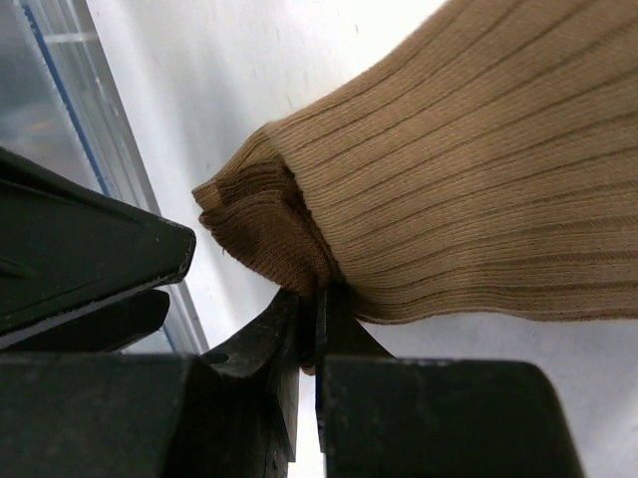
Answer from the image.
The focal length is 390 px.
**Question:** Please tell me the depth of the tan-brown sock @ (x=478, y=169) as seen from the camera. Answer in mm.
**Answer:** 85mm

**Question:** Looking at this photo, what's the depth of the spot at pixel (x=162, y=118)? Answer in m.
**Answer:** 0.189m

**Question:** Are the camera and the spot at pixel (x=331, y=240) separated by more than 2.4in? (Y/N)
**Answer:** Y

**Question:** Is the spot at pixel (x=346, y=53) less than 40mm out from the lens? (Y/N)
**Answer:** N

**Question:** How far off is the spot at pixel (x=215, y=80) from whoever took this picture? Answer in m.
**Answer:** 0.146m

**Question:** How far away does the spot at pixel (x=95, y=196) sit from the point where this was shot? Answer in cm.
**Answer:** 9.3cm

